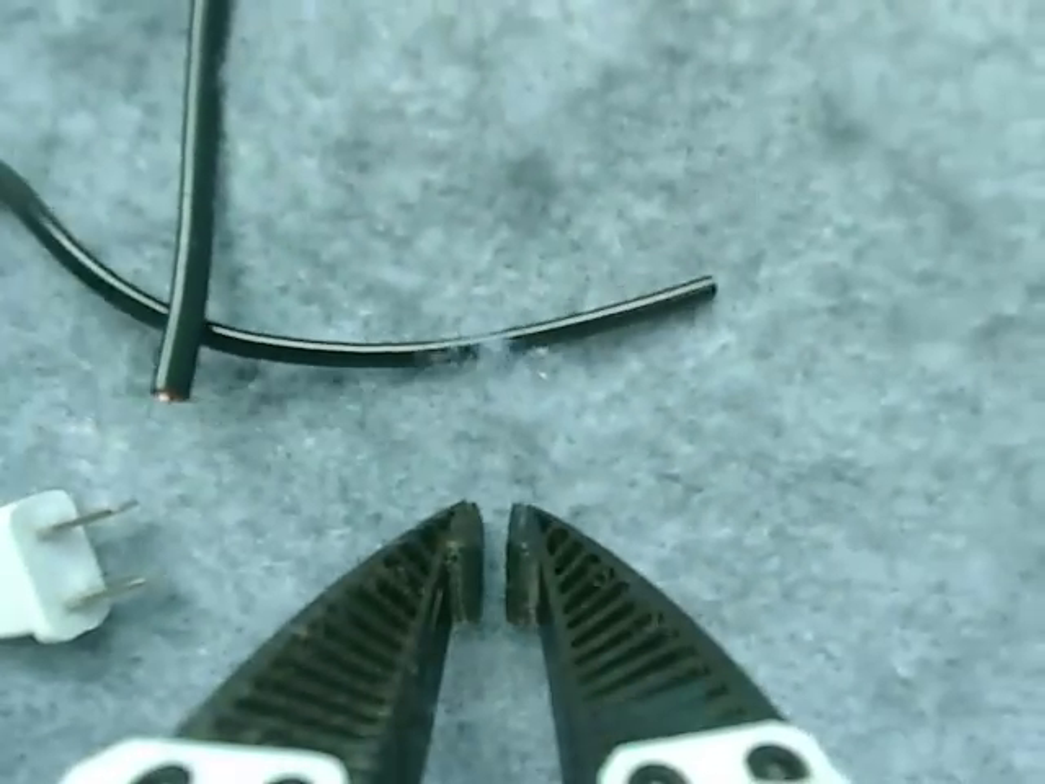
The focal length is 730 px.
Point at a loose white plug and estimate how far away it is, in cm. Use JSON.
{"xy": [49, 564], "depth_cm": 12.0}
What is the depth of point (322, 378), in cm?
12.1
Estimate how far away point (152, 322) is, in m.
0.119
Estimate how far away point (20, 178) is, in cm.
12.1
